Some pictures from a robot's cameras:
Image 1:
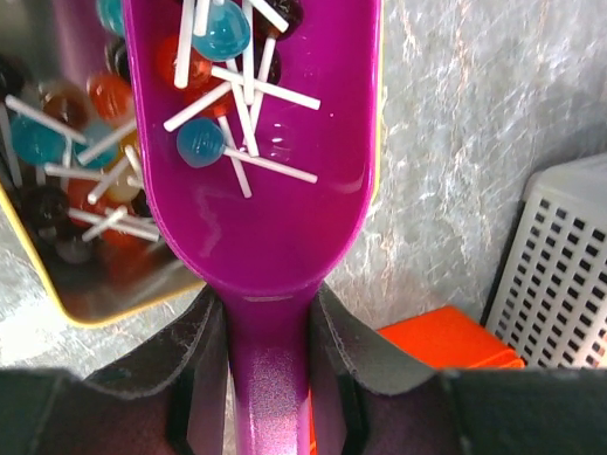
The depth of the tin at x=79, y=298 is 13.7 cm.
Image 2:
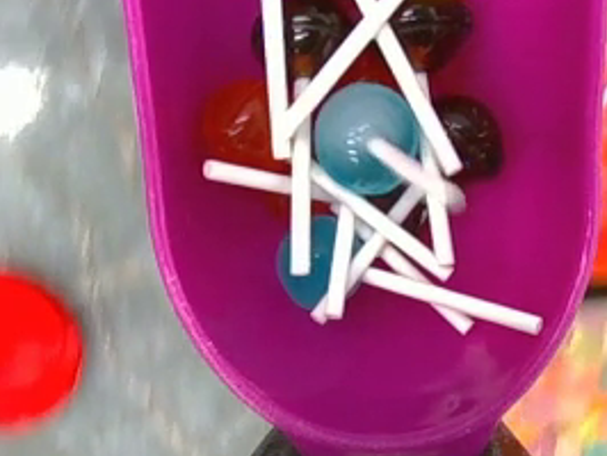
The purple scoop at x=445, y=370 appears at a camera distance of 12.0 cm.
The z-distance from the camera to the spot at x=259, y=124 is 12.4 cm.
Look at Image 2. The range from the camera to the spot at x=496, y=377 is 11.6 cm.
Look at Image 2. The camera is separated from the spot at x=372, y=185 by 12.4 cm.
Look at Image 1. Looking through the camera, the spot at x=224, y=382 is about 11.1 cm away.
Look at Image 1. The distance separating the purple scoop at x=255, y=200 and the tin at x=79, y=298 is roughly 6.4 cm.
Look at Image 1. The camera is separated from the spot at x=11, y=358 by 17.4 cm.
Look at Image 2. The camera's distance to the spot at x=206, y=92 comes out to 12.2 cm.
